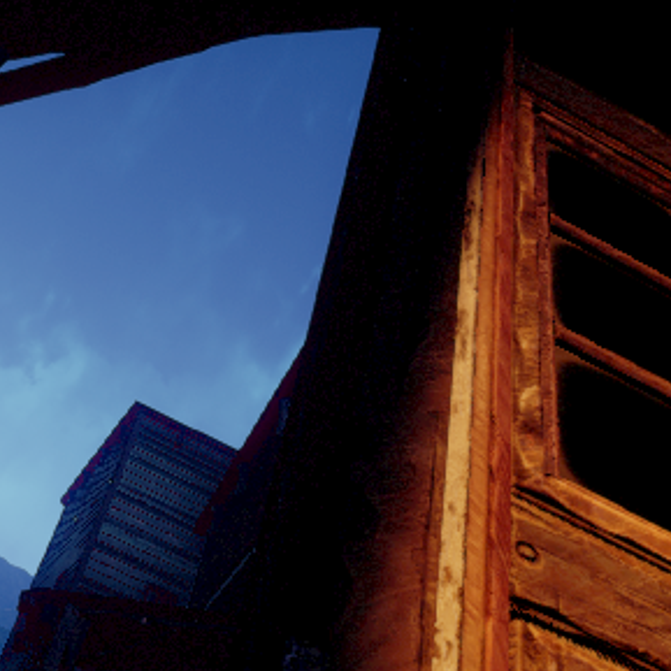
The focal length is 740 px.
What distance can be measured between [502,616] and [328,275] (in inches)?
23.7

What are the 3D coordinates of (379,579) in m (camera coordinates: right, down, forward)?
(0.04, 0.29, 0.98)

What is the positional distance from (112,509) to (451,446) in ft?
58.8

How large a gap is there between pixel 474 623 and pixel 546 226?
2.89ft

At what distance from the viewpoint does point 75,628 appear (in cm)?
777

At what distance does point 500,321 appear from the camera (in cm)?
128

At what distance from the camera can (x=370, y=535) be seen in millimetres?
1000

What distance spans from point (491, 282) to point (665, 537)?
45 cm

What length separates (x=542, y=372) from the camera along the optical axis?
4.44 ft

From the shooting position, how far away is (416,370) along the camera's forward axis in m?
1.19

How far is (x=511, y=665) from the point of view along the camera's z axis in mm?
1029

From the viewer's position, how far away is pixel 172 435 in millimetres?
19485

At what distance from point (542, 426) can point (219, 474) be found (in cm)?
1907

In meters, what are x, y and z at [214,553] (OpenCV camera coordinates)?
(-2.04, 3.48, 12.33)

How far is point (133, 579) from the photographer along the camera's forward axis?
56.7ft

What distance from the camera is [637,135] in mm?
1985

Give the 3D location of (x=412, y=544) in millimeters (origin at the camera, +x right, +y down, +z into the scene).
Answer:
(86, 261, 1027)
